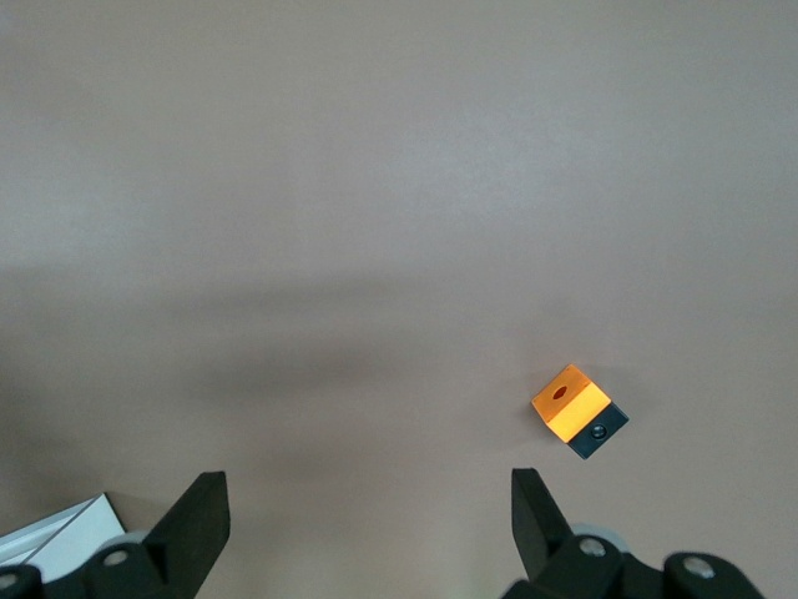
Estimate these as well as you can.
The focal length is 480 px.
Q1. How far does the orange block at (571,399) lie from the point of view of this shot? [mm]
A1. The orange block at (571,399) appears at a camera distance of 548 millimetres.

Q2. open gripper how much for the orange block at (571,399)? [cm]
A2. The width of the orange block at (571,399) is 7.1 centimetres.

